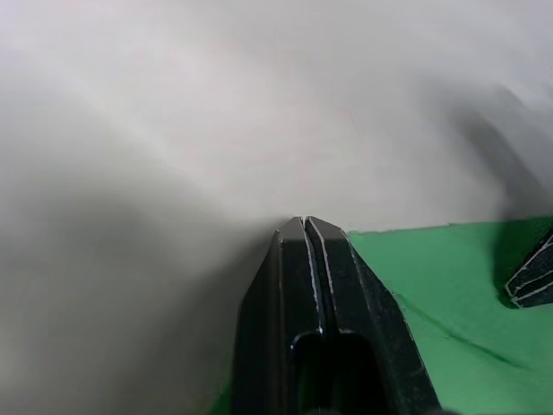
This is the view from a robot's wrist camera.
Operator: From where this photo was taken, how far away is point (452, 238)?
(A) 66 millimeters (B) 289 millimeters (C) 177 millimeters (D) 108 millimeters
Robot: D
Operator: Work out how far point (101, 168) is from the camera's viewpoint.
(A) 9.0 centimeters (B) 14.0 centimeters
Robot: A
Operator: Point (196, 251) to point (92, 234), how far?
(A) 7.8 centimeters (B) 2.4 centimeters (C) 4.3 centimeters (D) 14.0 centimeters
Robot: B
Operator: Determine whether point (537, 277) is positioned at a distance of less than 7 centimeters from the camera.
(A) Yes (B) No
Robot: B
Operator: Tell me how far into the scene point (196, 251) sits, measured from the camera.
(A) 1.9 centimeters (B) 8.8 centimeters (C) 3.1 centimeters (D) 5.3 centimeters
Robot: B
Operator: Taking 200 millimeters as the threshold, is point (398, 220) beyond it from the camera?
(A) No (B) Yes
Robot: A
